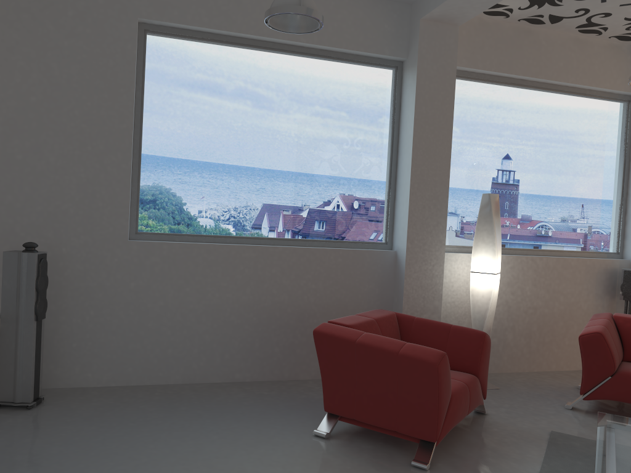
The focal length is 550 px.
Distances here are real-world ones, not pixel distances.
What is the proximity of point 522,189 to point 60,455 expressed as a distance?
15.6 feet

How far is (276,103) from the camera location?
4.89 meters

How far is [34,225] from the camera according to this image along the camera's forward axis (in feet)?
14.0

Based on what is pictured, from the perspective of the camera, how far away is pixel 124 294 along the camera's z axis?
4.47 meters

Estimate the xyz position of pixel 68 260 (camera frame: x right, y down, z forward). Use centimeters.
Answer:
(-196, 19, 434)

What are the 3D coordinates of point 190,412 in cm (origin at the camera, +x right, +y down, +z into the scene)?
(-92, 129, 399)

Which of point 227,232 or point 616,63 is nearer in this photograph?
point 227,232

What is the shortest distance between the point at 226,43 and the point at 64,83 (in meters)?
1.36

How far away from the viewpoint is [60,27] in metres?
4.24

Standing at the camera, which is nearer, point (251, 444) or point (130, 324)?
point (251, 444)

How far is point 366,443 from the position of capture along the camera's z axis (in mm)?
3611

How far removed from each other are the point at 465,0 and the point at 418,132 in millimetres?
1141

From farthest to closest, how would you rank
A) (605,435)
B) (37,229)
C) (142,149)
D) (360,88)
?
1. (360,88)
2. (142,149)
3. (37,229)
4. (605,435)

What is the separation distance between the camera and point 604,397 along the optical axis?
4362mm

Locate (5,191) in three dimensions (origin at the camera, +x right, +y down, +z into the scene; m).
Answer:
(-2.38, -0.35, 4.19)

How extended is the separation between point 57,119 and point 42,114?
0.11 m

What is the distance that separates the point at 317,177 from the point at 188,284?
4.93 ft

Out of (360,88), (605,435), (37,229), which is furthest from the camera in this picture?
(360,88)

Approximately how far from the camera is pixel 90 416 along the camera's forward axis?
3.80 metres

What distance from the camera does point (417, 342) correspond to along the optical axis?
14.1ft

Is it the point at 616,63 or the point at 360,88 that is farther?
the point at 616,63

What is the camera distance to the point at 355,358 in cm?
360

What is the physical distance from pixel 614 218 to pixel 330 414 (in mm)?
4185
